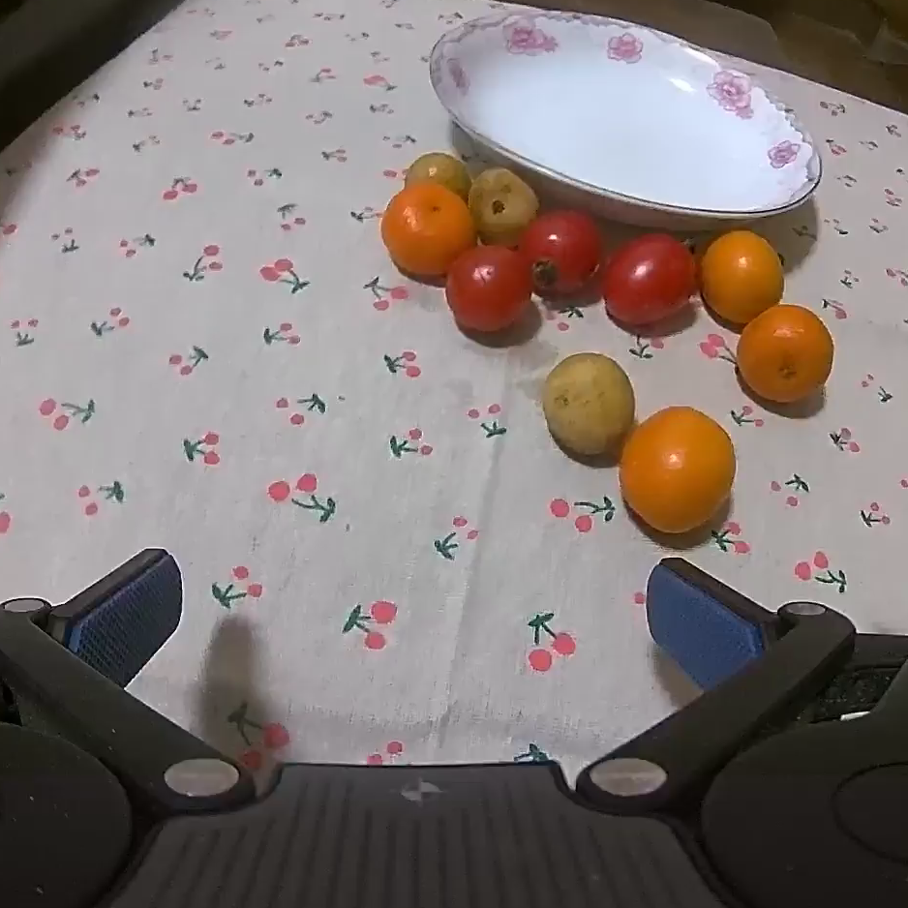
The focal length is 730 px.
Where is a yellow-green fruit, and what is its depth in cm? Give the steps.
Pixel: (590, 403)
Endpoints: (588, 353), (588, 456)
Apparent size = 456 - 353 = 103 px
Actual size ≈ 3.0 cm
Depth = focal length · actual size / apparent size = 730 · 3.0 / 103 = 21.3 cm
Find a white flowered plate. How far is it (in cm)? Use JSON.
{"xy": [627, 114], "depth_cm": 33.5}
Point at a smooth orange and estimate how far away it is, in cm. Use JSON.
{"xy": [676, 460], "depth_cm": 18.4}
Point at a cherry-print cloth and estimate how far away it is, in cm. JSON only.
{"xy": [160, 333], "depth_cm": 22.8}
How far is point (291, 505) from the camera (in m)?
0.20
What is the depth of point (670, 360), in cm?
24.2
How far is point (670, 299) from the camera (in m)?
0.24
